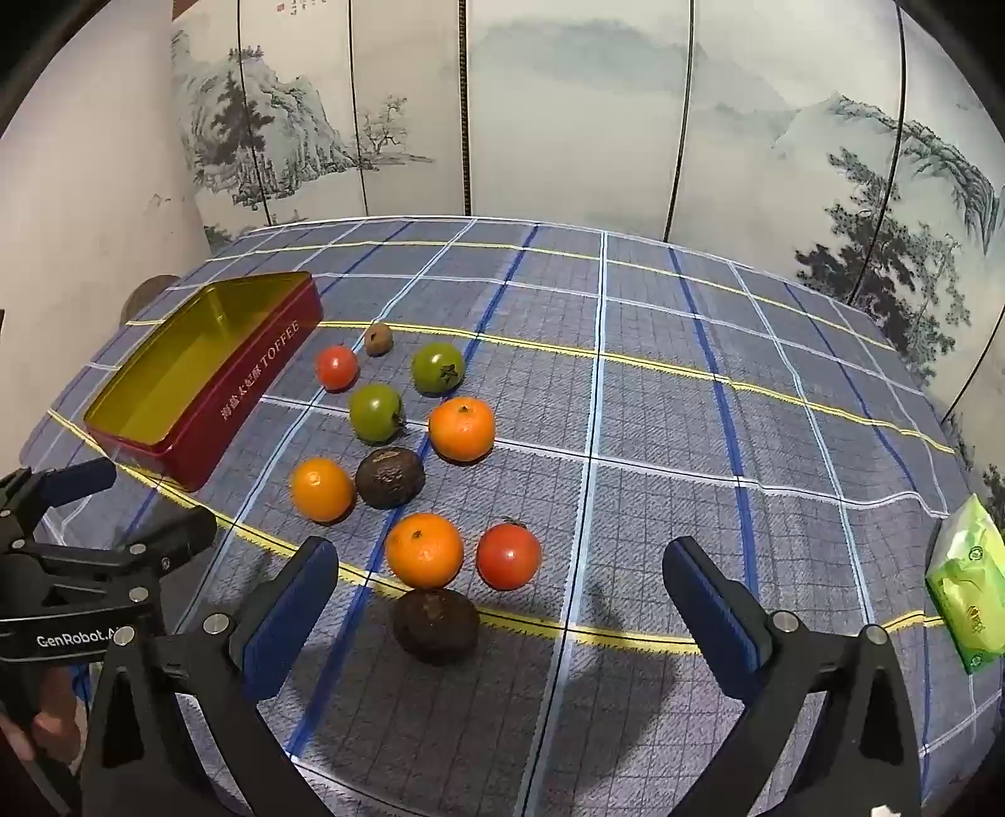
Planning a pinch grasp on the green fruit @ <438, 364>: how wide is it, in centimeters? Something like 3.7 centimeters.
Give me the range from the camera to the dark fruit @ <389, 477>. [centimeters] Around 19.5 centimeters.
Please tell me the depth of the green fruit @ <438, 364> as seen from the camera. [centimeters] Maybe 25.7 centimeters.
